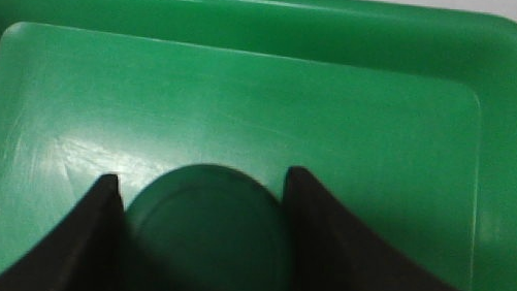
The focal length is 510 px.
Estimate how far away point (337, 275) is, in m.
0.077
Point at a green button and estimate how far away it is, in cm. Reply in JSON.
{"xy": [207, 256], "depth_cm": 9.9}
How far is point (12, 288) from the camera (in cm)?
7.1
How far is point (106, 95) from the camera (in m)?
0.225
